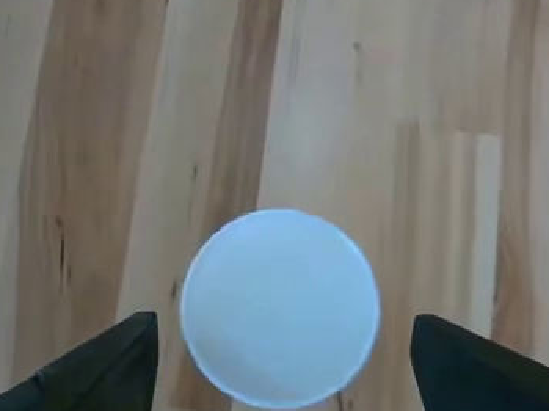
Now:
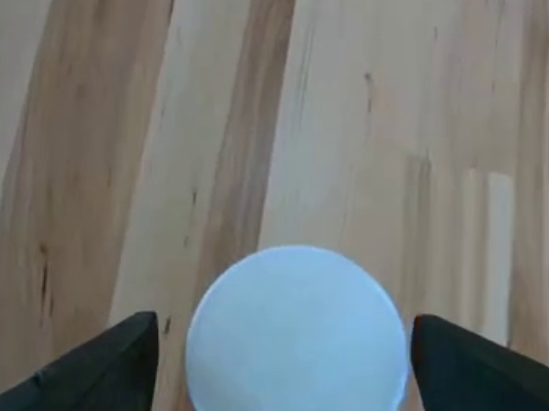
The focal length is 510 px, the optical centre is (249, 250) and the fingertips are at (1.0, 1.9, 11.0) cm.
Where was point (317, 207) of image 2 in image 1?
[310, 173]
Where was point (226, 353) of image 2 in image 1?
[217, 308]
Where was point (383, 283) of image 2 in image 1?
[362, 244]
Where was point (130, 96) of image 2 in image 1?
[133, 75]
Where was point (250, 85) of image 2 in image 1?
[245, 58]
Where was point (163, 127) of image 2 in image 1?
[165, 104]
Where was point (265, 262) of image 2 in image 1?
[253, 225]
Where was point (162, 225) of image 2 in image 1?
[166, 197]
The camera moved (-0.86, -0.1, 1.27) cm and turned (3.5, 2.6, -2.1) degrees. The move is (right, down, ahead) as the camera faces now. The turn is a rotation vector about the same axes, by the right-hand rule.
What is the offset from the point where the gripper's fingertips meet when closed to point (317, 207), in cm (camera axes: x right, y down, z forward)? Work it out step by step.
In image 1: (310, 173)
Lens distortion: small
With the camera's turn undone = (310, 173) rotated by (-3.5, -2.6, 2.1) degrees = (288, 207)
Parallax in x = 288 - 317 = -29 px
Pixels from centre = 288 - 249 = 39 px
Depth = (focal length * move right - pixels from centre * move ahead) / parallax = (510 * (-0.86) - 39 * 1.27) / (-29) = (-438.6 - 49.53) / (-29) = -488.13 / (-29) = 16.8 cm
Right of the camera = (x - centre x) * depth / focal length = (317 - 249) * 16.8 / 510 = 2.2 cm
Down from the camera = (y - centre y) * depth / focal length = (207 - 250) * 16.8 / 510 = -1.4 cm
Offset = (right, down, depth) - fingertips = (2.2, -1.4, 16.8) - (1.0, 1.9, 11.0) = (1.2, -3.3, 5.8) cm
Between the fingers? no
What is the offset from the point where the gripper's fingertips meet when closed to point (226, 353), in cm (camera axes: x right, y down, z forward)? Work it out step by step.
In image 1: (217, 308)
Lens distortion: small
With the camera's turn undone = (217, 308) rotated by (-3.5, -2.6, 2.1) degrees = (191, 338)
Parallax in x = 191 - 226 = -35 px
Pixels from centre = 191 - 249 = -58 px
Depth = (focal length * move right - pixels from centre * move ahead) / parallax = (510 * (-0.86) - (-58) * 1.27) / (-35) = (-438.6 - (-73.66)) / (-35) = -364.94 / (-35) = 10.4 cm
Right of the camera = (x - centre x) * depth / focal length = (226 - 249) * 10.4 / 510 = -0.5 cm
Down from the camera = (y - centre y) * depth / focal length = (353 - 250) * 10.4 / 510 = 2.1 cm
Offset = (right, down, depth) - fingertips = (-0.5, 2.1, 10.4) - (1.0, 1.9, 11.0) = (-1.5, 0.2, -0.6) cm
Between the fingers? yes
